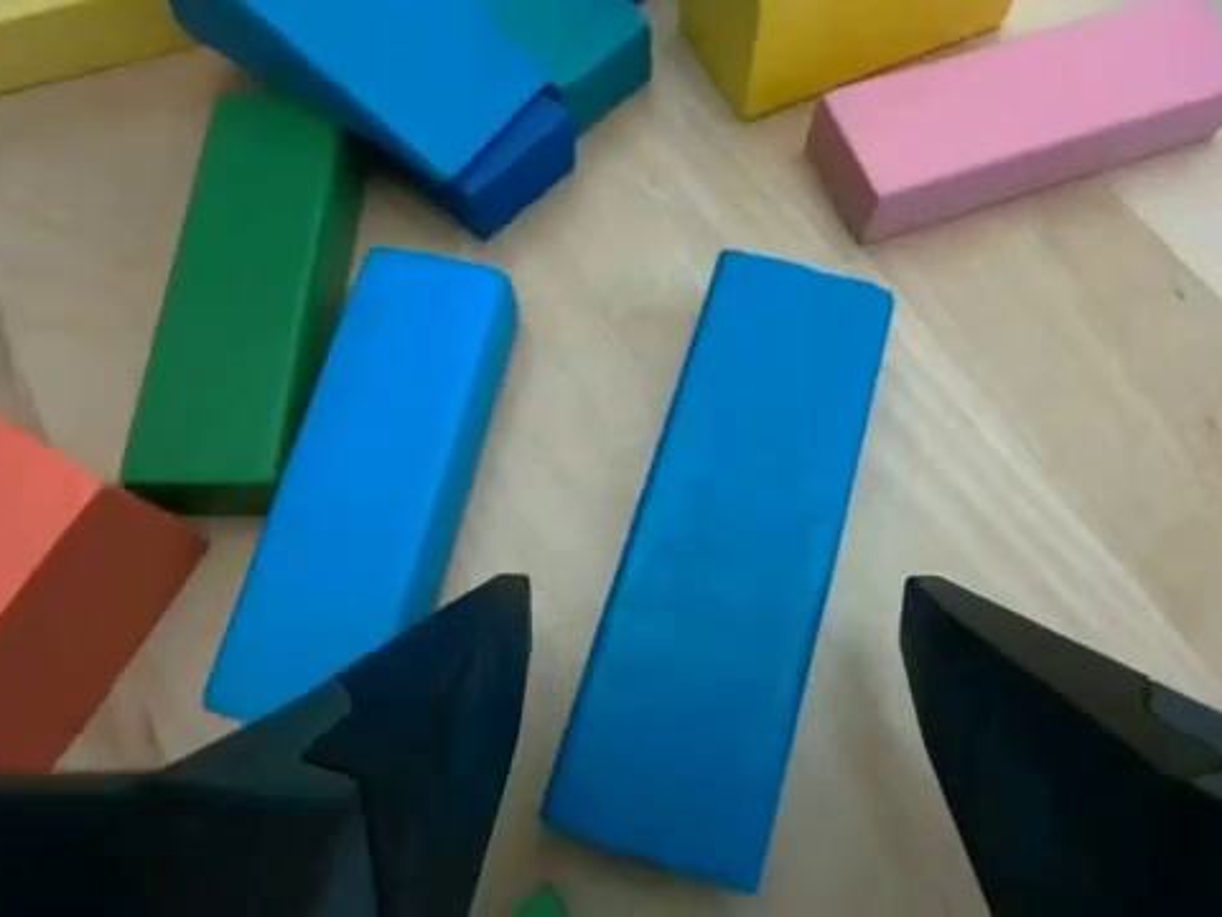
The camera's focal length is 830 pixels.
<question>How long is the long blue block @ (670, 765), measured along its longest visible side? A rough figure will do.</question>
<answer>Around 0.09 meters</answer>
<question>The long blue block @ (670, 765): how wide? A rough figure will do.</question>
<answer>Around 0.03 meters</answer>
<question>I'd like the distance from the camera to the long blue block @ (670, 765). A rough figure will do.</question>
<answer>Around 0.11 meters</answer>
